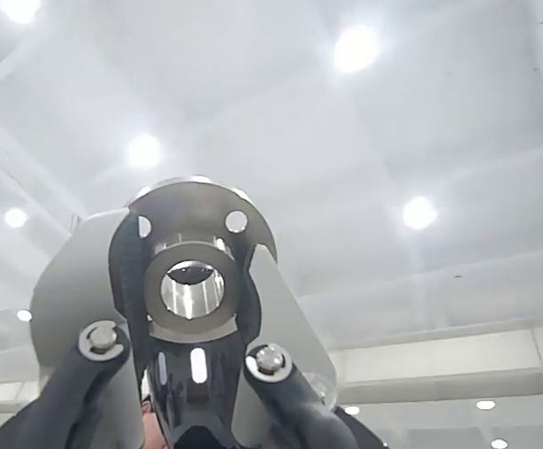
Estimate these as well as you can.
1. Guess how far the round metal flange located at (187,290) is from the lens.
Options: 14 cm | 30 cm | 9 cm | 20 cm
14 cm
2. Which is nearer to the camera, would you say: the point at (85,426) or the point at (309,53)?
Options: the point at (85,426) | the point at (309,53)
the point at (85,426)
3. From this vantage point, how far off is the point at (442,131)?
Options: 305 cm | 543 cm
543 cm
